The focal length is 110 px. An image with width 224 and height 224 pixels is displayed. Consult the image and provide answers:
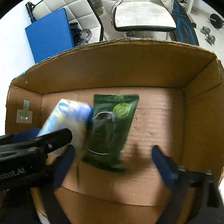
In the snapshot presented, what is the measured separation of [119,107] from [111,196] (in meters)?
0.19

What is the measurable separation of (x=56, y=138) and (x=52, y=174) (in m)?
0.05

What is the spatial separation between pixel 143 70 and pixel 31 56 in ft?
2.46

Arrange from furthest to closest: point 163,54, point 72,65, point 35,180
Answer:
point 72,65 → point 163,54 → point 35,180

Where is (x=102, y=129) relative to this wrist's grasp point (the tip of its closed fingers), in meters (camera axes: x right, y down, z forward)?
(-0.016, -0.018, 0.024)

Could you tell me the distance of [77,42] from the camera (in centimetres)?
56.2

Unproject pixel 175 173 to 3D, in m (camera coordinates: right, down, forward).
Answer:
(0.051, 0.049, 0.063)

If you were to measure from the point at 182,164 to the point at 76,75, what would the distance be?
0.22 m

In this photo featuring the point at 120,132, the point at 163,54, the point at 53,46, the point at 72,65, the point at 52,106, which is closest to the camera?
the point at 163,54

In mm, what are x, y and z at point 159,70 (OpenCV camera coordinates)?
(56, -50, 111)

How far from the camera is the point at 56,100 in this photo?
0.21m

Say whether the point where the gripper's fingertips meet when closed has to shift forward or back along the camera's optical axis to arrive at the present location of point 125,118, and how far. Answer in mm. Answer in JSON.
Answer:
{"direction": "forward", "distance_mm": 22}

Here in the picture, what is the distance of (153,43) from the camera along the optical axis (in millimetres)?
69

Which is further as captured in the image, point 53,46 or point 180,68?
point 53,46

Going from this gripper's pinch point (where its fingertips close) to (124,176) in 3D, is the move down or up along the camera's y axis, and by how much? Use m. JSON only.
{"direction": "down", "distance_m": 0.077}

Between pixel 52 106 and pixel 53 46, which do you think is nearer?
pixel 52 106

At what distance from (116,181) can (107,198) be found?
0.06 metres

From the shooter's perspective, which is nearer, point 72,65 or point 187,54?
point 187,54

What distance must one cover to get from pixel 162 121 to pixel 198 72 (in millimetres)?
97

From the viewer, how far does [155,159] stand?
0.335ft

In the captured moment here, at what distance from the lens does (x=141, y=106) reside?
168mm

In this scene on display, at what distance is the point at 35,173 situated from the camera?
0.202ft

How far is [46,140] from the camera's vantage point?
0.10 m

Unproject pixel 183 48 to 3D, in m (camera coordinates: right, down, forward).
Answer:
(0.061, -0.056, 0.064)

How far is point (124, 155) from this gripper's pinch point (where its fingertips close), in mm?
56

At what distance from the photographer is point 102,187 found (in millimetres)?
177

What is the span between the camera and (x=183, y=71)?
0.10 metres
